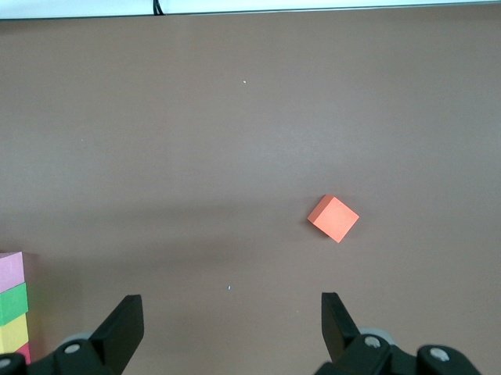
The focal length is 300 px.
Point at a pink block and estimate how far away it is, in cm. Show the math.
Location: (11, 261)
Opposite edges: (12, 253), (12, 287)
Size in pixels = 287 - 253 = 34 px
True size ~ 6.3 cm
Distance = focal length * true size / size in pixels = 300 * 6.3 / 34 = 55.6 cm
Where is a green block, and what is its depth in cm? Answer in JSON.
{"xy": [12, 298], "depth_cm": 57.3}
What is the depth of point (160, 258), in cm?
60.3
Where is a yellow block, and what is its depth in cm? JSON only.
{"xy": [14, 331], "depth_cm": 57.8}
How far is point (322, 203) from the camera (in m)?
0.580
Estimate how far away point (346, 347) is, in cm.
11.2
